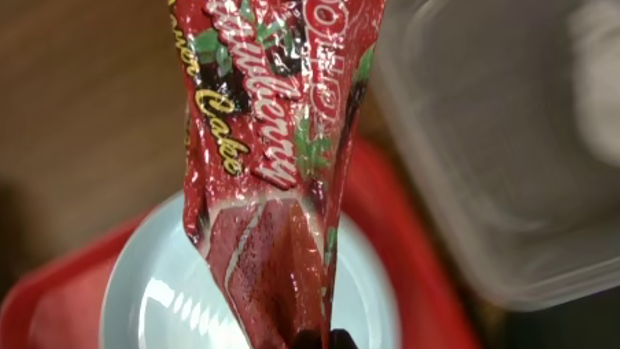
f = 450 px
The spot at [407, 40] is 0.0 centimetres above the tabletop.
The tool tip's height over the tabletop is 17.3 centimetres.
